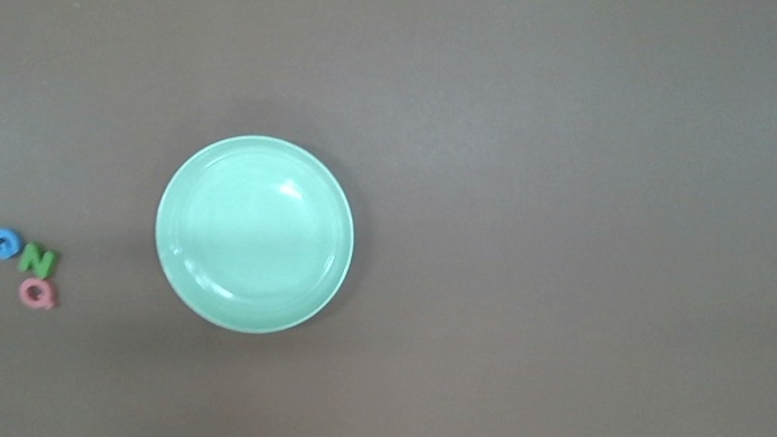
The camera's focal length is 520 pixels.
Should the camera swing left or right to bring the green plate at <254, 217> toward the centre of the view? Left
A person stands in front of the camera, facing it. Which of their hands, left or right, is nearer to the green plate at <254, 217>? Right
